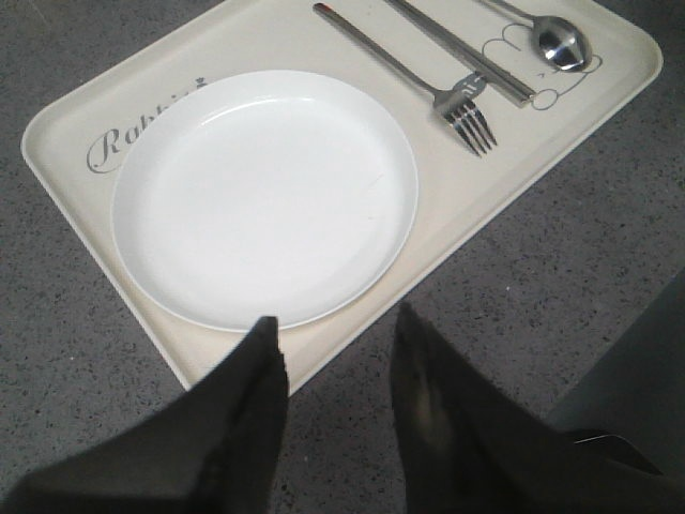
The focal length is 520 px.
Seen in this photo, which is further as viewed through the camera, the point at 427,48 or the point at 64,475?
the point at 427,48

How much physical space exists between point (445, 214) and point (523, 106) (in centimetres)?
10.2

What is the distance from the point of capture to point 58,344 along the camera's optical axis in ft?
0.986

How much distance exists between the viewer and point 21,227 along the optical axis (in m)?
0.340

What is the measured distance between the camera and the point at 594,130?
33.5 cm

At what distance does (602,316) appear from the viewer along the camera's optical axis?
0.945ft

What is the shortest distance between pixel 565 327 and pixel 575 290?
0.90 inches

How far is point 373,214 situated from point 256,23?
20.0 centimetres

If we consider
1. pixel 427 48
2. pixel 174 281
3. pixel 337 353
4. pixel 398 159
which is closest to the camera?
pixel 337 353

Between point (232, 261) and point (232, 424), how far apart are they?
0.245 m

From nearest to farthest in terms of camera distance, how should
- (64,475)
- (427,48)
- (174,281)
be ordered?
(64,475), (174,281), (427,48)

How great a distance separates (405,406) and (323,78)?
28.6 cm

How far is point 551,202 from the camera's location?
32.3 cm

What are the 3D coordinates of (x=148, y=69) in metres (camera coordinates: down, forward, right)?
(-0.123, 0.396, -0.146)

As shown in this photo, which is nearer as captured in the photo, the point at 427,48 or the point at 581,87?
the point at 581,87

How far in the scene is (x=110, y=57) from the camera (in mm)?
410

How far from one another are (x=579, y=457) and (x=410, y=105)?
319 mm

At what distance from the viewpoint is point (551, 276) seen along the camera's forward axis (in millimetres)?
300

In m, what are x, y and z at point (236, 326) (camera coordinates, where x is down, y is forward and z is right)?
(0.050, 0.285, -0.058)

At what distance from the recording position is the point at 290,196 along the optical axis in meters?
0.333

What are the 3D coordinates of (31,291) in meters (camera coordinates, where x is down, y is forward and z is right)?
(0.035, 0.318, -0.187)

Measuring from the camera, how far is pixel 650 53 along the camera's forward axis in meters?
0.363

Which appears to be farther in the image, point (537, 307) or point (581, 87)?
point (581, 87)
